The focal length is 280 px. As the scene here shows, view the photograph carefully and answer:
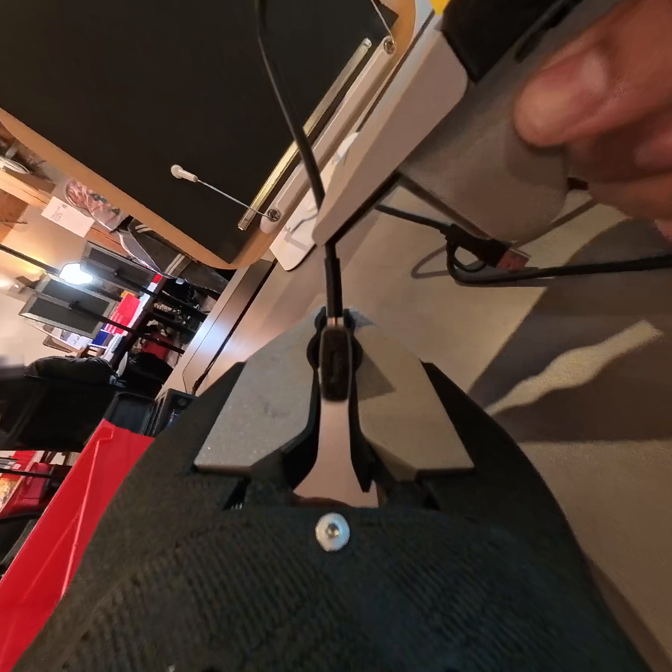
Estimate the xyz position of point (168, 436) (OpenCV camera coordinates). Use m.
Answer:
(-0.042, 0.025, 0.071)

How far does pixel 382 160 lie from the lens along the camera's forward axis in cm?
8.3

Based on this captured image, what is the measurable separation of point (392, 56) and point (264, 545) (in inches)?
14.73

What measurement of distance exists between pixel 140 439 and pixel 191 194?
0.24 metres

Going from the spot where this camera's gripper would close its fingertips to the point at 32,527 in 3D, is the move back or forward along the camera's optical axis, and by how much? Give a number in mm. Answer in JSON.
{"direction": "forward", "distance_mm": 1474}

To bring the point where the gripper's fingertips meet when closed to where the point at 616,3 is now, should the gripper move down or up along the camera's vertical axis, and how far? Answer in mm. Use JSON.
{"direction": "up", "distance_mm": 59}

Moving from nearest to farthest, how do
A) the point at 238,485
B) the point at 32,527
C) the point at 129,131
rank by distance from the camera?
the point at 238,485 < the point at 129,131 < the point at 32,527

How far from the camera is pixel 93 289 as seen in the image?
1574 mm

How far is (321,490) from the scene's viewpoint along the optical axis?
191 millimetres

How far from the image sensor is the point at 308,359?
99 millimetres

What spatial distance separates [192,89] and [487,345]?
0.31 meters

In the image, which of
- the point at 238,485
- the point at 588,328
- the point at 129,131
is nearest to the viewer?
the point at 238,485

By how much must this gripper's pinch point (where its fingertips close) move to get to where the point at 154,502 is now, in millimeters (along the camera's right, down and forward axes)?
(-37, 49, -95)

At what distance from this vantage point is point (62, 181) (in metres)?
4.62

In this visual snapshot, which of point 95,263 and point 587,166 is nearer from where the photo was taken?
point 587,166

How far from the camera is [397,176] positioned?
0.350 feet

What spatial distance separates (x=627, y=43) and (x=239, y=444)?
0.12m

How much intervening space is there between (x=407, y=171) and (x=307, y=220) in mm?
361

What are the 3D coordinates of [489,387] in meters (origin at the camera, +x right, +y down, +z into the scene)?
(0.080, 0.027, 0.147)

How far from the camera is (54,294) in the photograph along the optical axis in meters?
1.48

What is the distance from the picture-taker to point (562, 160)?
79 millimetres

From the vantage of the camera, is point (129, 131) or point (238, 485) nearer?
point (238, 485)

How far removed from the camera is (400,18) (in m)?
0.27

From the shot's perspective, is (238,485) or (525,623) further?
(238,485)

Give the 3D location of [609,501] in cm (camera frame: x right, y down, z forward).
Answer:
(10.0, 6.0, 10.3)

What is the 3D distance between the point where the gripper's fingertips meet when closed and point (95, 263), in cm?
184.6

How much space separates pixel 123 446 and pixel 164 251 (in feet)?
4.99
